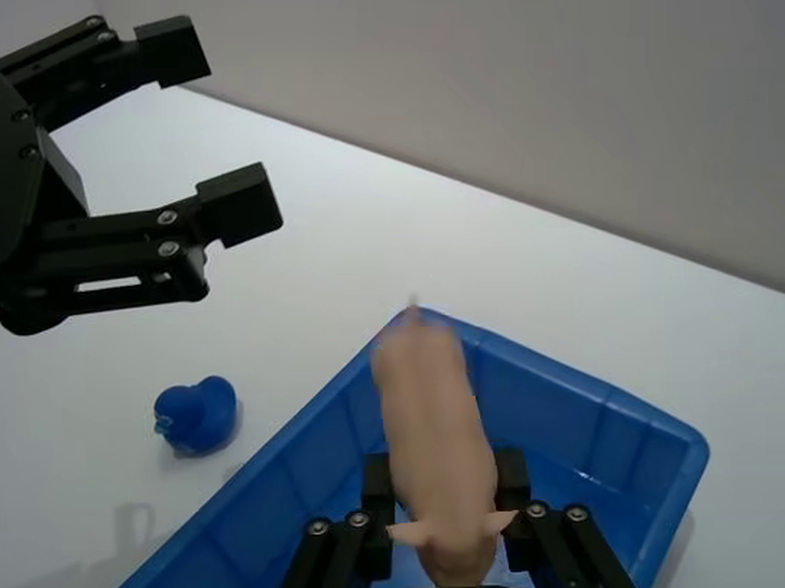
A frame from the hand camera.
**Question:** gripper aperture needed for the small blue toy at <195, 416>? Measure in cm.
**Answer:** Around 4.6 cm, I'd say.

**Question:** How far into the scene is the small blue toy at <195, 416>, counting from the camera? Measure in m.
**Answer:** 0.341 m.

